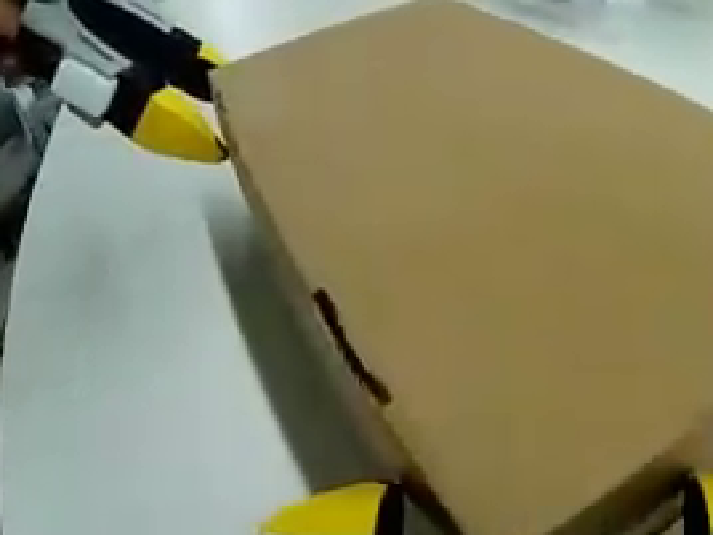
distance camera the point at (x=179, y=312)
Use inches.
~11.7 inches
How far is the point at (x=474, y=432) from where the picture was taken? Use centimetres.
~10.3 centimetres
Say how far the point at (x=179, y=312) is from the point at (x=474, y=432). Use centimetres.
~22.9 centimetres
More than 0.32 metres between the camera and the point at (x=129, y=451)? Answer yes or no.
no
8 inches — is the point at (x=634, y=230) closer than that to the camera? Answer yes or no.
yes
